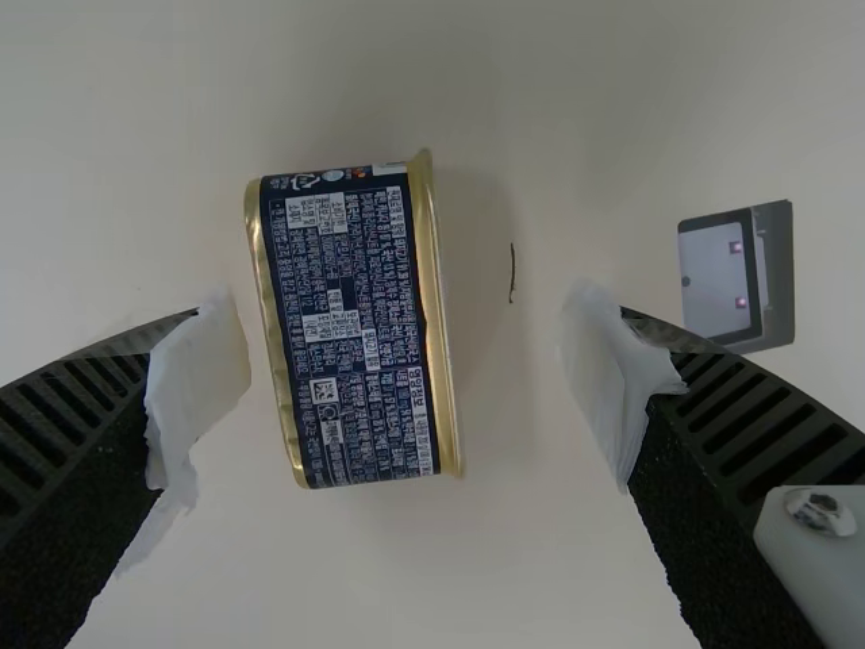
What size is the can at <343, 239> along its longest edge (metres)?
It measures roughly 0.089m.
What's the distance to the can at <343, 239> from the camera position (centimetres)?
It's roughly 13.9cm from the lens.
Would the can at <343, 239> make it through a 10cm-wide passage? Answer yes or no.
Yes.
